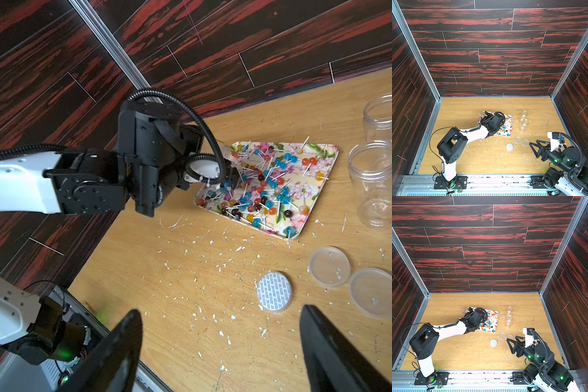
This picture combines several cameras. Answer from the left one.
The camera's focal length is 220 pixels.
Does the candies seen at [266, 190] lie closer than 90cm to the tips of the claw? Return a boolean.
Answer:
True
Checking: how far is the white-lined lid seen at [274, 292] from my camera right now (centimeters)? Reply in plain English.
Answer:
It's roughly 33.4cm from the lens.
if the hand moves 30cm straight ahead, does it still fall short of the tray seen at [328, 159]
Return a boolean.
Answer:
True
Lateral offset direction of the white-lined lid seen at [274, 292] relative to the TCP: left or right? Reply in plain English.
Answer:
Hmm, right.
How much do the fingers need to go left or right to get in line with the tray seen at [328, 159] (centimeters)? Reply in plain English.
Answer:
Maybe 21.6cm to the right.
